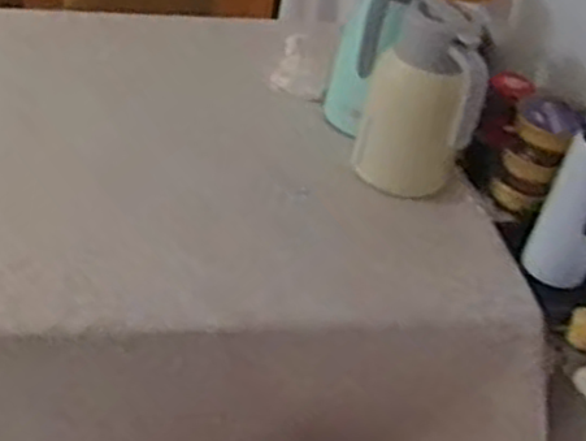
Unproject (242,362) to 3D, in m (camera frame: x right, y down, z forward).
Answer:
(-0.060, 0.168, 1.059)

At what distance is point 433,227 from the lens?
1193mm

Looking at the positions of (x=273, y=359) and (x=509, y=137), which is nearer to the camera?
(x=273, y=359)

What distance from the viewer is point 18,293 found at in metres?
0.992

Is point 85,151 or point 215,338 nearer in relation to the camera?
point 215,338

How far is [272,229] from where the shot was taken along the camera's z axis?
1109 mm

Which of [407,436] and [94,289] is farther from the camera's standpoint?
[407,436]

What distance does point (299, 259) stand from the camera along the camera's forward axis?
1093 mm

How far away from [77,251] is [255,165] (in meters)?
0.273

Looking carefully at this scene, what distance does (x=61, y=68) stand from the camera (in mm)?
1334

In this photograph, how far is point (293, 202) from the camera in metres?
1.127

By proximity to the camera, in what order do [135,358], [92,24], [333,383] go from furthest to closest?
[92,24] → [333,383] → [135,358]

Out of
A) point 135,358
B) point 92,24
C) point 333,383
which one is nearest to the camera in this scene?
point 135,358

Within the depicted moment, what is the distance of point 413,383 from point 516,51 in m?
0.575

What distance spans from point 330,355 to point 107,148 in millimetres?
393

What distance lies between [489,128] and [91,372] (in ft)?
2.119

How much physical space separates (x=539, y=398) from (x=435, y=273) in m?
0.211

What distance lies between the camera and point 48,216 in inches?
42.24

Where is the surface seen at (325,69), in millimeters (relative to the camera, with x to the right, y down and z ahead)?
(52, -243, 1444)

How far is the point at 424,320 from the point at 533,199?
0.833ft

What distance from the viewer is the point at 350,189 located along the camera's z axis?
121.5 cm

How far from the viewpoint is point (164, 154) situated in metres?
1.180

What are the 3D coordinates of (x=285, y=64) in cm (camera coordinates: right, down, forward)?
(-1.3, -25.4, 145.2)
